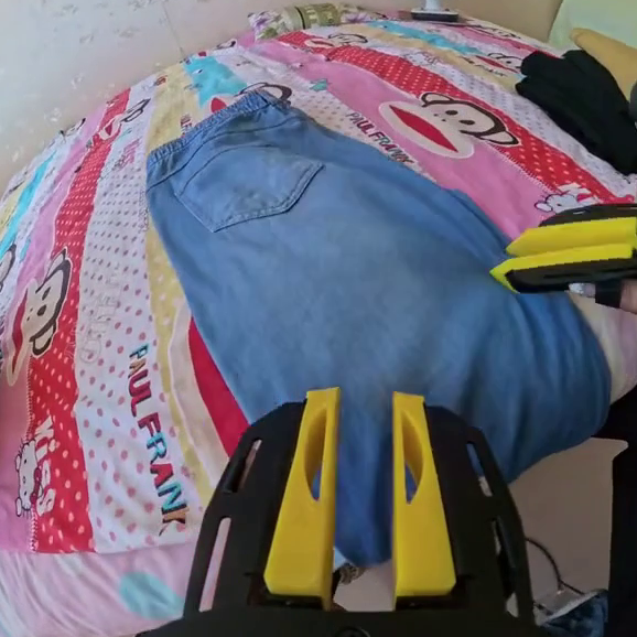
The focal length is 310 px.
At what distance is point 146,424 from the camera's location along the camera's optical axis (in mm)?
255

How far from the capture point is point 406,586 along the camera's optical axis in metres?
0.046

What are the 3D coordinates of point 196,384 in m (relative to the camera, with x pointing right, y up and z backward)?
(-0.110, -0.054, -0.267)

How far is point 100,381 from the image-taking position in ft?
0.984

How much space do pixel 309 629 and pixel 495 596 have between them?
0.041 metres

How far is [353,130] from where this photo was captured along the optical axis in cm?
46.3

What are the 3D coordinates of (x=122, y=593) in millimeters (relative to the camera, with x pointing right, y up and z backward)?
(-211, -244, -192)

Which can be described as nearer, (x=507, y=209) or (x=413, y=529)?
(x=413, y=529)

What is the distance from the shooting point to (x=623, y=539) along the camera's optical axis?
0.194 meters

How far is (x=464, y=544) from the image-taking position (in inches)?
2.10

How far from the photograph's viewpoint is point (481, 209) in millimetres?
314

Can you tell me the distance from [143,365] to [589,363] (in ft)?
1.363

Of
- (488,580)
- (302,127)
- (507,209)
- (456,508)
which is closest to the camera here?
(488,580)

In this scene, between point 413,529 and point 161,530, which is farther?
point 161,530

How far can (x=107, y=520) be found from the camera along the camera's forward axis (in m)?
0.214

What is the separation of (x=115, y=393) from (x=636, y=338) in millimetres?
540

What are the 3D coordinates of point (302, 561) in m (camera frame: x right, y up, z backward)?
(-0.005, -0.053, -0.055)

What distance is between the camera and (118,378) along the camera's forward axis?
0.293 meters

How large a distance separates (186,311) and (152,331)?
4.7 cm

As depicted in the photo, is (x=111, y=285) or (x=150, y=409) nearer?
(x=150, y=409)

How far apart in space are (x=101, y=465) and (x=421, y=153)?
0.530m

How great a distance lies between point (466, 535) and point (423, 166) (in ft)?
1.404

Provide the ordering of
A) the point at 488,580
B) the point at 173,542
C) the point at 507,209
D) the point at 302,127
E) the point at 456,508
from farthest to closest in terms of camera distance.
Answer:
the point at 302,127 → the point at 507,209 → the point at 173,542 → the point at 456,508 → the point at 488,580
